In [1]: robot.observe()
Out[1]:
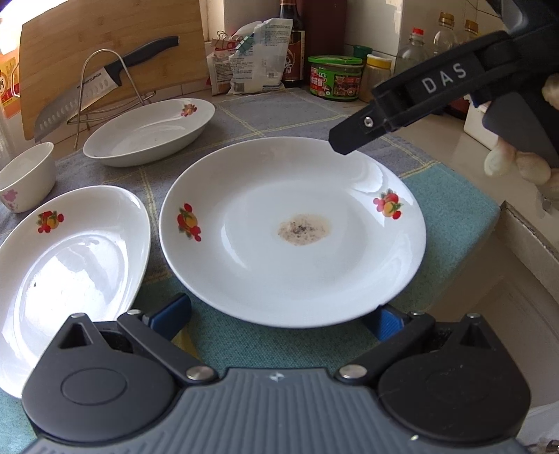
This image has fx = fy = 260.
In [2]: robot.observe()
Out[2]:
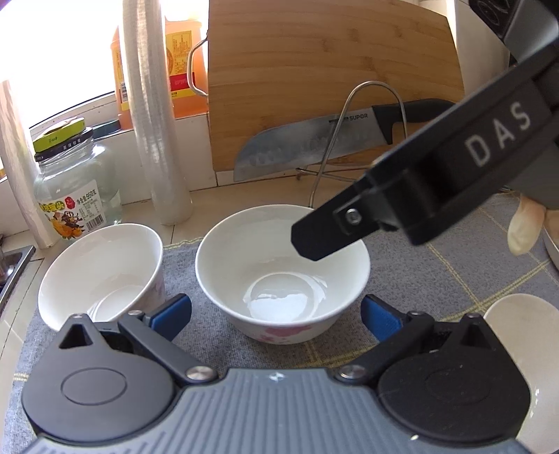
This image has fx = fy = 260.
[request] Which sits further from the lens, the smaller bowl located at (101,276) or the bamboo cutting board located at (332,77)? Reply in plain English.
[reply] The bamboo cutting board is more distant.
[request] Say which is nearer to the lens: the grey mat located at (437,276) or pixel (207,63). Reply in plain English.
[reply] The grey mat located at (437,276) is the nearer one.
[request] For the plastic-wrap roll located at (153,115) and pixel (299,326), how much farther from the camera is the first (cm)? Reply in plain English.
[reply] Approximately 10.2 centimetres.
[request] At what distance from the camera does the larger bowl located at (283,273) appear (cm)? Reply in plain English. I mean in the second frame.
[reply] That's 21.1 centimetres.
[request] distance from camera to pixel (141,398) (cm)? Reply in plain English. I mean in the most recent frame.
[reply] It's 4.3 centimetres away.
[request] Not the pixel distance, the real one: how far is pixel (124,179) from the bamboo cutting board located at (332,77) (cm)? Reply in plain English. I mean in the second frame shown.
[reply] approx 31.0 centimetres
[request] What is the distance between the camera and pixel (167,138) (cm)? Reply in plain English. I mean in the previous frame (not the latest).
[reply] Depth: 30.8 centimetres.
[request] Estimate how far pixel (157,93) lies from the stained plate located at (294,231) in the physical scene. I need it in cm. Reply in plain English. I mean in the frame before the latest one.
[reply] The distance is about 45.5 centimetres.
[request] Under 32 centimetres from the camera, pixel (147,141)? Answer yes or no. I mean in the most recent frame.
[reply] yes
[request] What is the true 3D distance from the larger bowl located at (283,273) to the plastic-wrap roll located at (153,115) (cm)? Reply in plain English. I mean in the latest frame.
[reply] I get 20.0 centimetres.
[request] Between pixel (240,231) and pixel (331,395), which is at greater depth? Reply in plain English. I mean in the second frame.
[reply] Pixel (240,231) is further away.
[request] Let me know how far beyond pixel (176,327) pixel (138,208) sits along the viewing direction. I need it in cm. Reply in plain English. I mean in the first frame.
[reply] Pixel (138,208) sits 5.1 centimetres further back.
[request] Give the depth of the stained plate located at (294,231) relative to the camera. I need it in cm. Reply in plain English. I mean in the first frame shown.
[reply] Roughly 19.2 centimetres from the viewpoint.
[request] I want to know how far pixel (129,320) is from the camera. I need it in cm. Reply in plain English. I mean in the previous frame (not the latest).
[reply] That's 8.8 centimetres.
